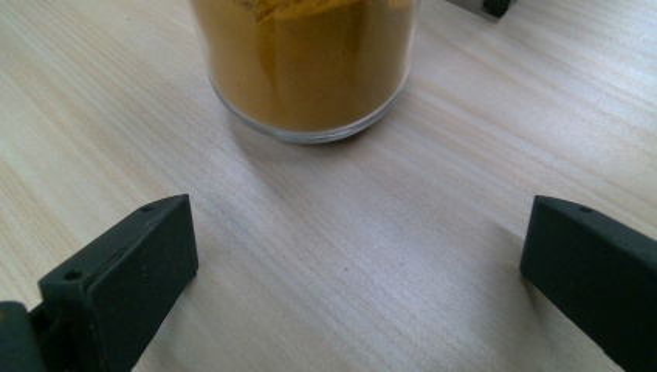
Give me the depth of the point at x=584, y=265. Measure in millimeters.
Around 72 mm
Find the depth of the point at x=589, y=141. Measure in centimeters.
Around 14.0 cm
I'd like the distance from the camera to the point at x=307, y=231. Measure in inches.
Around 4.6 in
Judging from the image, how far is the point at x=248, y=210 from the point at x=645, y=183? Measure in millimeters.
Around 153 mm
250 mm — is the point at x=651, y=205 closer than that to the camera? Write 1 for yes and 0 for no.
1
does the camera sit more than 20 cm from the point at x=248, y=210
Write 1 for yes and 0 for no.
0
